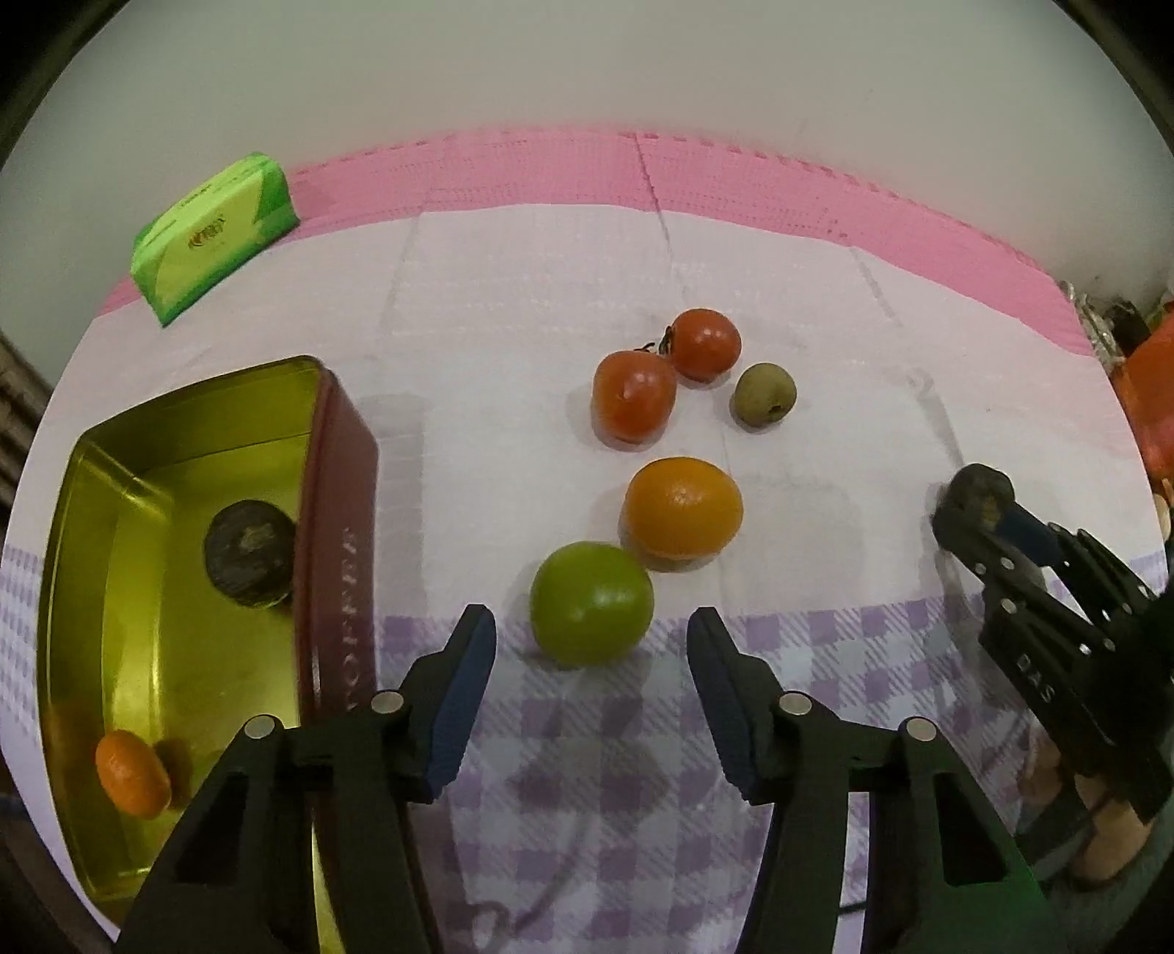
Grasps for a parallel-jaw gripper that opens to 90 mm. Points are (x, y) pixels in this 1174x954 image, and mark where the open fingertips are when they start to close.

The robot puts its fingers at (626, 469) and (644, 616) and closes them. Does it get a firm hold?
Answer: No

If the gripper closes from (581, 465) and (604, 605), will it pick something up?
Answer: No

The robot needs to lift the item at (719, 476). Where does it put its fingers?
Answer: [[667, 456], [687, 597]]

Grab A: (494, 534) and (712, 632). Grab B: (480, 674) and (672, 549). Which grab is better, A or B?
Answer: A

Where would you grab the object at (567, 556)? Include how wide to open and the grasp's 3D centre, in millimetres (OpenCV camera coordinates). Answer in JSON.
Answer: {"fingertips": [[501, 585], [676, 637]], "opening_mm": 58, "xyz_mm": [0, 36, 138]}

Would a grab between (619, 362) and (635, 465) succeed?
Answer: Yes

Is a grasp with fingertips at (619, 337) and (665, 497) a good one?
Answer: No

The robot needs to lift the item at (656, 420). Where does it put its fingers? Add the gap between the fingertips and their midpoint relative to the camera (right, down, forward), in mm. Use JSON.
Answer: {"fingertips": [[562, 394], [696, 425]], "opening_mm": 53, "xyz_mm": [15, -33, 171]}

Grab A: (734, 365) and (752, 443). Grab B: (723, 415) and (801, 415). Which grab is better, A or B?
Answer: B

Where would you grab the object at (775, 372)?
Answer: [[685, 398], [826, 411]]

